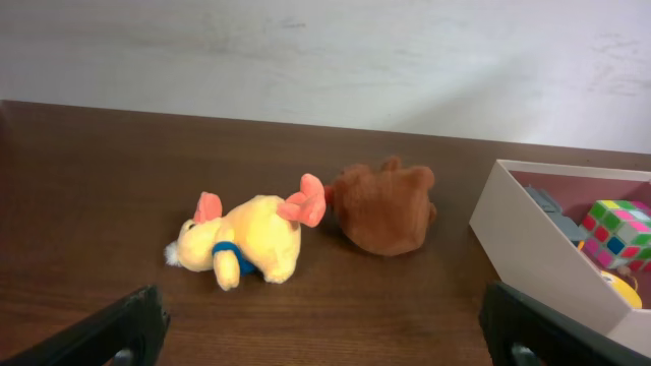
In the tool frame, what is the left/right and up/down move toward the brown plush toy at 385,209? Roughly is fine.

right: 6 centimeters, then down: 9 centimeters

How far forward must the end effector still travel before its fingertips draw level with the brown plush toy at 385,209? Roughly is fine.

21 centimeters

